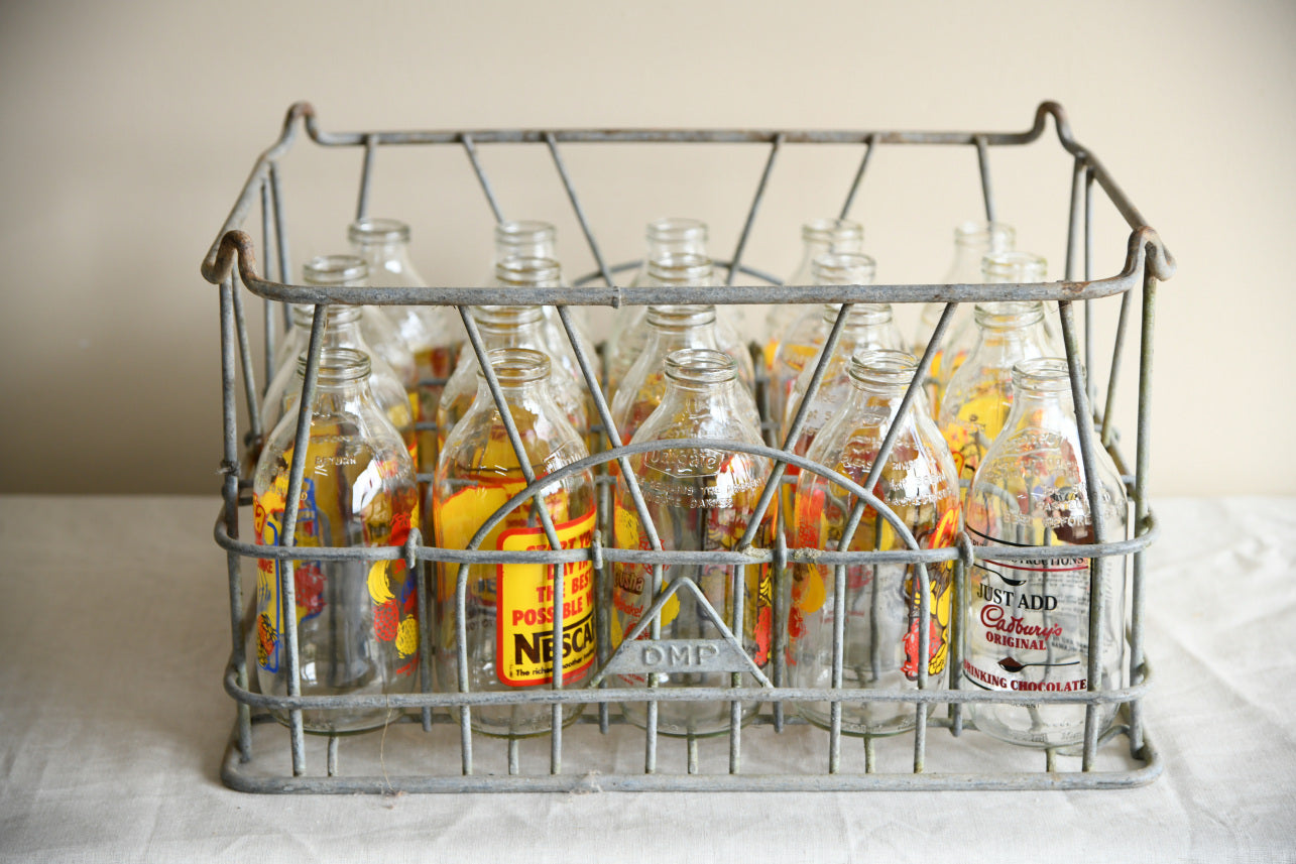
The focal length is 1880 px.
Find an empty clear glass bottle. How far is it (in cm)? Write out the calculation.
Pixel: (1053, 583)
Edge pixels: (1041, 746), (1045, 358)
Apparent span = sqrt((1045 - 1041)^2 + (746 - 358)^2) = 388 px
Actual span ≈ 17.6 cm
Distance from the camera = focal length * actual span / apparent span = 1880 * 17.6 / 388 = 85.3 cm
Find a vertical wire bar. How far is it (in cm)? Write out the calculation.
Pixel: (1142, 516)
Edge pixels: (1135, 753), (1146, 263)
Apparent span = sqrt((1146 - 1135)^2 + (753 - 263)^2) = 490 px
Actual span ≈ 21.1 cm
Distance from the camera = focal length * actual span / apparent span = 1880 * 21.1 / 490 = 81.0 cm
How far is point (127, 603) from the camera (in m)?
1.029
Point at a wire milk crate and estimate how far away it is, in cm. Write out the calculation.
Pixel: (607, 732)
Edge pixels: (218, 530), (1151, 522)
Apparent span = sqrt((1151 - 218)^2 + (530 - 522)^2) = 933 px
Actual span ≈ 42.3 cm
Distance from the camera = focal length * actual span / apparent span = 1880 * 42.3 / 933 = 85.2 cm
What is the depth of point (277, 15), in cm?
112.3
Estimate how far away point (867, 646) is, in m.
0.869
